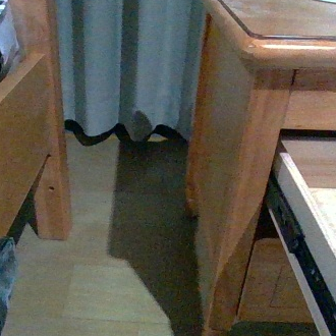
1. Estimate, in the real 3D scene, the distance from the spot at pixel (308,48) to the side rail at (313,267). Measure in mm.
Looks like 183 mm.
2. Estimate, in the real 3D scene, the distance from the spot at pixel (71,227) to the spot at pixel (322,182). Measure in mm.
Looks like 579 mm.
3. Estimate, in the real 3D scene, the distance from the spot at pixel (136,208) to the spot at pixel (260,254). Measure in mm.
Looks like 465 mm.
